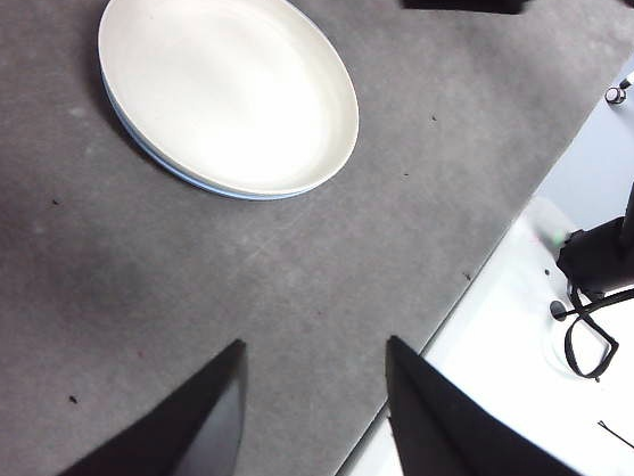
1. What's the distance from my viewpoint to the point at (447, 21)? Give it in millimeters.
around 573 mm
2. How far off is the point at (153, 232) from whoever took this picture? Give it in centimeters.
around 34.9 cm
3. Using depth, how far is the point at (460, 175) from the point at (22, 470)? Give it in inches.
around 16.2 in
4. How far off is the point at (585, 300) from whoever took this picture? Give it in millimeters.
around 509 mm
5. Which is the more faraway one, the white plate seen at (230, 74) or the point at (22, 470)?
the white plate seen at (230, 74)
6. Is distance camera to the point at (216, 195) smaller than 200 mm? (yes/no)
no
